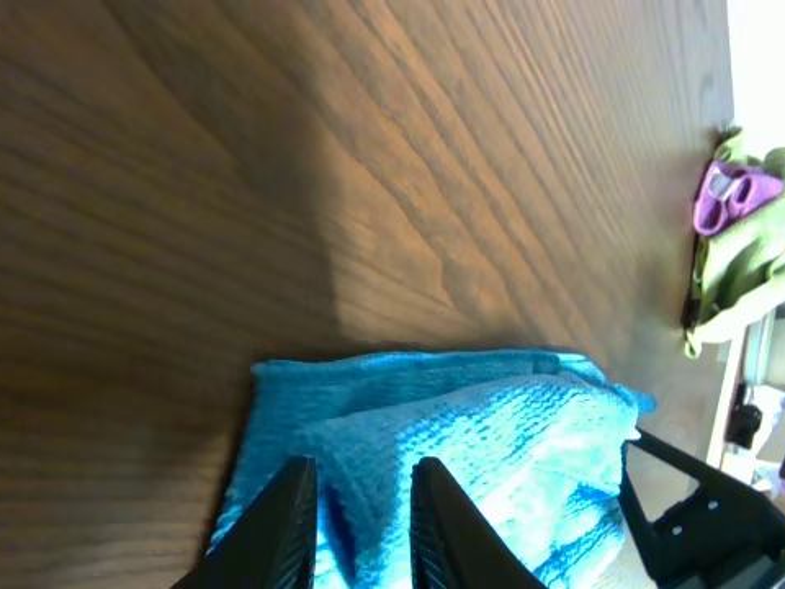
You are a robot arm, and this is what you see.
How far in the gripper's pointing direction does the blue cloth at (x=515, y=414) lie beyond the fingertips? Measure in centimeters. 5 cm.
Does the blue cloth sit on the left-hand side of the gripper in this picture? No.
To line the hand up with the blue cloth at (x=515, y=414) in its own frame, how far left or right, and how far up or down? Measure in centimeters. 4 cm right; 2 cm down.
